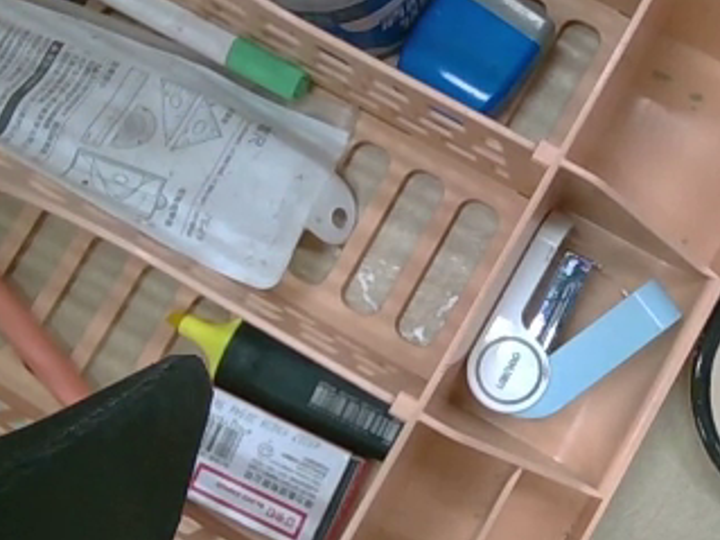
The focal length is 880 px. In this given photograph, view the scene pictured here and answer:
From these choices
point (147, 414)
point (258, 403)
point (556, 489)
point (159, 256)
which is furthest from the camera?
point (258, 403)

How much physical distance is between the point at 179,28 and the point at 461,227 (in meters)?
0.131

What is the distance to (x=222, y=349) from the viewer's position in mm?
328

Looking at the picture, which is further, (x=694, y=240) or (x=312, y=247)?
(x=312, y=247)

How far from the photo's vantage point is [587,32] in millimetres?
329

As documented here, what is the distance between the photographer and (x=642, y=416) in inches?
10.71

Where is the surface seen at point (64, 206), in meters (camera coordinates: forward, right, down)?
(0.262, -0.081, -0.018)

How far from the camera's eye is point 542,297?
0.275 meters

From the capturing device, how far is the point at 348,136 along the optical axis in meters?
0.341

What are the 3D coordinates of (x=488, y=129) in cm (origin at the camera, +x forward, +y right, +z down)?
(24.8, 3.7, -4.0)

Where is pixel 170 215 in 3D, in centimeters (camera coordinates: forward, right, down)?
(31.7, -6.4, -1.9)

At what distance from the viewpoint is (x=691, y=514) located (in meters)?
0.305

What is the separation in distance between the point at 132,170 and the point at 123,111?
0.082 feet

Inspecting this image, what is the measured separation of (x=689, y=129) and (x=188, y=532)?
0.231m

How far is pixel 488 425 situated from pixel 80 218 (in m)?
0.139

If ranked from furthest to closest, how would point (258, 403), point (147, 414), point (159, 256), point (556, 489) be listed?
point (258, 403)
point (556, 489)
point (159, 256)
point (147, 414)

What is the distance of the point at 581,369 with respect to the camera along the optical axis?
268 millimetres

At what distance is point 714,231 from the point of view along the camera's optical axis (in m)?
0.310

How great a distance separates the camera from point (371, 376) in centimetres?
26.0

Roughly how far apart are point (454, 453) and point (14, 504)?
229mm

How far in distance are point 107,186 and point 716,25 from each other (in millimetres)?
220

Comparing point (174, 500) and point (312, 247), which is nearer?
point (174, 500)

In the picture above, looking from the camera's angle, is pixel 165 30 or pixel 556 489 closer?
pixel 556 489
